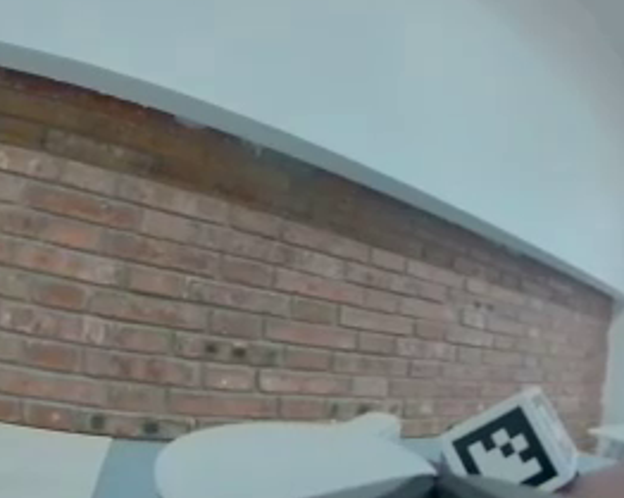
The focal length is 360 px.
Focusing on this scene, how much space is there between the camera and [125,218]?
741 millimetres

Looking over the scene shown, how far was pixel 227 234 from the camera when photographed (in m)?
0.813

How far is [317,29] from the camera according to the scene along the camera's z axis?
2.712 ft

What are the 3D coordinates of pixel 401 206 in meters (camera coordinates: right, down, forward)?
(0.247, -0.125, 0.995)

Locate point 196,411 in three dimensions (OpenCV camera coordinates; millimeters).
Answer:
(-254, 328, 718)

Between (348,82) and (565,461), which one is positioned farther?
(348,82)

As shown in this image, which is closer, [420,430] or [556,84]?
[420,430]

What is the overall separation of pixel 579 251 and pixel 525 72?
73.5 cm

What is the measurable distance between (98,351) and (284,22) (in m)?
0.795

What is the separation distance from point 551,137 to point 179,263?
4.322 ft

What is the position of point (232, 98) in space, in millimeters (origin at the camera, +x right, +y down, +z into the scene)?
(-168, -302, 733)

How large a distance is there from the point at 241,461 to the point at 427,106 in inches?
38.30

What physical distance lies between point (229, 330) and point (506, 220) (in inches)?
32.93

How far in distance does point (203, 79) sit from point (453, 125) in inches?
25.74

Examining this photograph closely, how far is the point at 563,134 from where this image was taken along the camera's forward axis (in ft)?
3.944

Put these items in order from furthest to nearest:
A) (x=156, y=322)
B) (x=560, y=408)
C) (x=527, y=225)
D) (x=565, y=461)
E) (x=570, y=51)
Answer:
(x=570, y=51), (x=560, y=408), (x=527, y=225), (x=156, y=322), (x=565, y=461)

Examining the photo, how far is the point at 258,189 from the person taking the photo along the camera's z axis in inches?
33.61

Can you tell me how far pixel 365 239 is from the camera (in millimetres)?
939

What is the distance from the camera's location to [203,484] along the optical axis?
12.8 centimetres

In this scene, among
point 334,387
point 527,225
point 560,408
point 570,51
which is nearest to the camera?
point 334,387

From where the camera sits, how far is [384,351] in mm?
902

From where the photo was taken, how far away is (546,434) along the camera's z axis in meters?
0.168

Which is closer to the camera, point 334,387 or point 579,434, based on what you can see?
point 334,387
